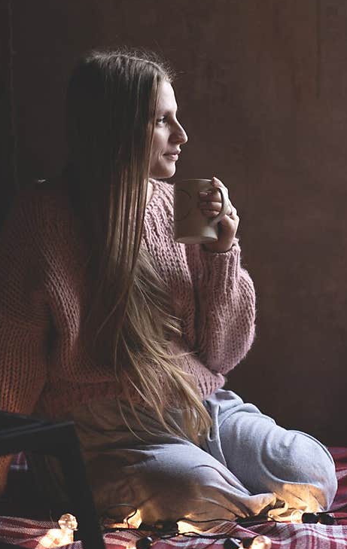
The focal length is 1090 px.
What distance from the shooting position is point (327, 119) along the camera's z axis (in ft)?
8.29

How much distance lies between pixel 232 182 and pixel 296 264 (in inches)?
10.3

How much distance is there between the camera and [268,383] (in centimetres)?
268

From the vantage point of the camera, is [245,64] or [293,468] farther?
[245,64]

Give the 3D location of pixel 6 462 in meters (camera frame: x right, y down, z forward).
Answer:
(-0.30, 0.34, 1.94)

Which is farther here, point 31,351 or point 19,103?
point 19,103

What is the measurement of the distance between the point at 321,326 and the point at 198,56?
2.38 feet

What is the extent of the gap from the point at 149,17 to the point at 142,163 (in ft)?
2.98

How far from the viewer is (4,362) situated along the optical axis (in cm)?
189

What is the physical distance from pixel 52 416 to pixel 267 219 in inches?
34.7

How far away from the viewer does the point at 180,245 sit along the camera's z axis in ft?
6.95

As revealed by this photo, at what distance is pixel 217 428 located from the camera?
2030mm

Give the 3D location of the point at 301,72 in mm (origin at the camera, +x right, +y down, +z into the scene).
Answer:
(299, -471, 2547)

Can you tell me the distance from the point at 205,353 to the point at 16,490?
0.45 metres

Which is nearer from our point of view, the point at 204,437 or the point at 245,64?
the point at 204,437

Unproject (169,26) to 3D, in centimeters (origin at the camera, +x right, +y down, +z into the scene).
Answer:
(-1, -61, 271)

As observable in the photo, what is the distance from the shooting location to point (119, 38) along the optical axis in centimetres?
278

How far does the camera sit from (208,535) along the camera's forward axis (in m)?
1.77

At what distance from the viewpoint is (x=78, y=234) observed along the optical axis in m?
1.96

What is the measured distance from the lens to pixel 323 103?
8.29 feet

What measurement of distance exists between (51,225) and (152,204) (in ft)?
0.85
